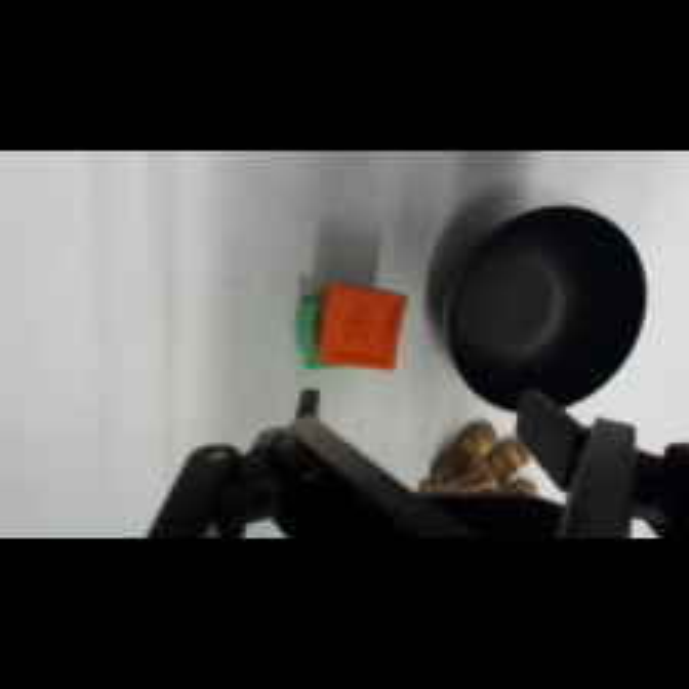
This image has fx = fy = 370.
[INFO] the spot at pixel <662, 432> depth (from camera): 42.5cm
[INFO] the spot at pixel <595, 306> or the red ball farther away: not in the image
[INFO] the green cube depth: 30.5cm
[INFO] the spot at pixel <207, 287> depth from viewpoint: 33.9cm
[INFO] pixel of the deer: no deer in this image
